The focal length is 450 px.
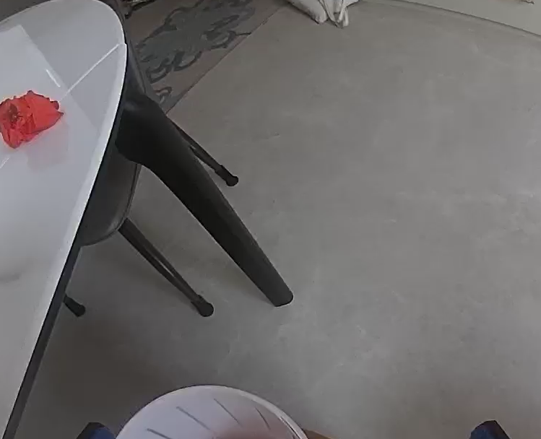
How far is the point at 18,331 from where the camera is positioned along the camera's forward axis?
0.261 meters

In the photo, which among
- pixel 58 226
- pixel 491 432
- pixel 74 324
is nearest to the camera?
pixel 491 432

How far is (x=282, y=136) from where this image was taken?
138.6cm

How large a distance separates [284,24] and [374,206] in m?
1.085

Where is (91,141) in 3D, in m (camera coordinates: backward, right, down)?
(-0.356, -0.151, -0.071)

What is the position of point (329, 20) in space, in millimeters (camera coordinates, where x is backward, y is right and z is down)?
(-1740, 234, -849)

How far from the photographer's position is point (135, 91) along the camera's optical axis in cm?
56.1

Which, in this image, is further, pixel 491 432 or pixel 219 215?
pixel 219 215

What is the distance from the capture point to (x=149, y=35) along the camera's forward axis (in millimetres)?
2136

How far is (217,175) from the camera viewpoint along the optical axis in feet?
4.448

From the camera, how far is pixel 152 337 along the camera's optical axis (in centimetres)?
109.3

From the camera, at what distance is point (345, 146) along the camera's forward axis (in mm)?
1292

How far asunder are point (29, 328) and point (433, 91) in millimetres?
1374

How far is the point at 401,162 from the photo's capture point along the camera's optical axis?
47.51 inches

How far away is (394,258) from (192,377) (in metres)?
0.561

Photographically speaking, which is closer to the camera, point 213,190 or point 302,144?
point 213,190

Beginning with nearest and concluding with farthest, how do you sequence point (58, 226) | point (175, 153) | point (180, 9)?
point (58, 226) → point (175, 153) → point (180, 9)

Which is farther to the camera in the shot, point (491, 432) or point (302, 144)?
point (302, 144)

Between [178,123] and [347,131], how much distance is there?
2.028 feet

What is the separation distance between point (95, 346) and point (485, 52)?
1.600m

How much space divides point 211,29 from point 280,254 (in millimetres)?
1333

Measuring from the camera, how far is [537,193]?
1039 millimetres

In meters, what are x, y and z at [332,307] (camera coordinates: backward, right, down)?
(-1.009, 0.144, 0.201)
